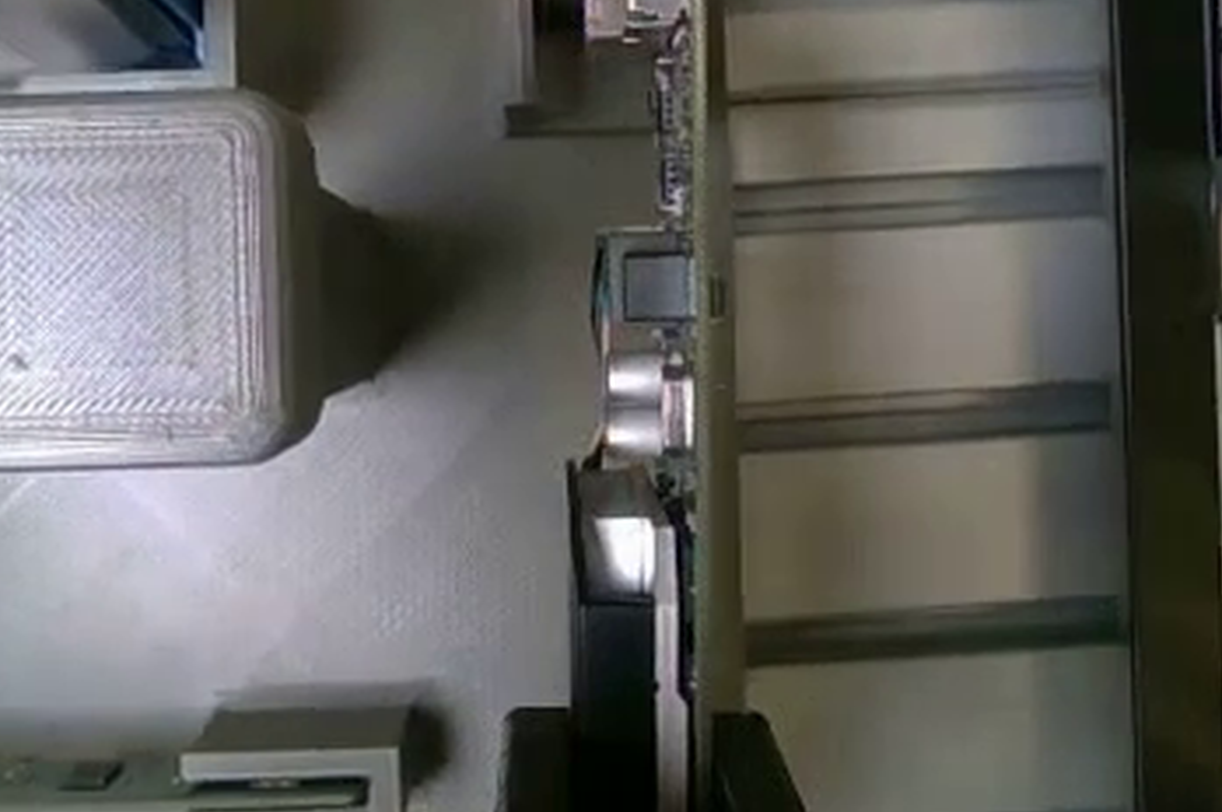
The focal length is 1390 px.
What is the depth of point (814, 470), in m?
0.249
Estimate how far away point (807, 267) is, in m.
0.248
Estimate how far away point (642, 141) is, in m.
0.242
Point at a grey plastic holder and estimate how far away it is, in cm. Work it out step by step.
Pixel: (145, 299)
Edges: (144, 95), (155, 462)
Size in the image = √((155 − 144)² + (462 − 95)²) = 367 px
True size ≈ 2.8 cm
Depth = focal length × true size ÷ size in the image = 1390 × 2.8 ÷ 367 = 10.6 cm
